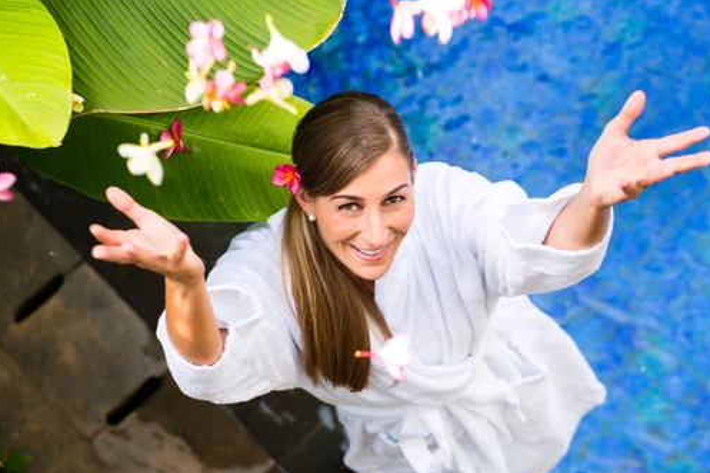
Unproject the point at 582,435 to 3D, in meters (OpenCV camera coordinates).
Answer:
(0.66, 0.58, 2.95)

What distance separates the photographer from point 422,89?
3.41 meters

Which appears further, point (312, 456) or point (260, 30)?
point (312, 456)

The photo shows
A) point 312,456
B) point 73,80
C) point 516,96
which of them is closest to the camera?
point 73,80

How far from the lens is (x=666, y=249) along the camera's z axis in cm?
311

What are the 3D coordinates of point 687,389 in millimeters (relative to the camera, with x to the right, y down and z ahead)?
(978, 449, 2996)

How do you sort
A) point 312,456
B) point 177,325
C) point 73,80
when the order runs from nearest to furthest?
point 177,325, point 73,80, point 312,456

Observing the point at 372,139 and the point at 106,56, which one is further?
the point at 106,56

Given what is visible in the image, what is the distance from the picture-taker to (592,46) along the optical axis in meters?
3.31

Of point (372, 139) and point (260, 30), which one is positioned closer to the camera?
point (372, 139)

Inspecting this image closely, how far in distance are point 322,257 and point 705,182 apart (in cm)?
184

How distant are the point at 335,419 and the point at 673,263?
1.15 meters

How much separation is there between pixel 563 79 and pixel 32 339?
71.8 inches

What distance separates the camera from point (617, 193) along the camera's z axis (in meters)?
1.38

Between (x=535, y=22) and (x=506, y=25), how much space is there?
0.09 meters

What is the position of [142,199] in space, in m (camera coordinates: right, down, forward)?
(-0.43, -0.08, 2.07)

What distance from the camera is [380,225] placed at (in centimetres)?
153

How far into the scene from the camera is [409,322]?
5.75 ft

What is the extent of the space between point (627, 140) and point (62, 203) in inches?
82.1

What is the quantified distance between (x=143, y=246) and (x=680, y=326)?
218 centimetres

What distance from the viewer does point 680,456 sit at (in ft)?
9.62

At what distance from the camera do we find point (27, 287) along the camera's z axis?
2956 millimetres

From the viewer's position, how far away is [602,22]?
3.32 meters
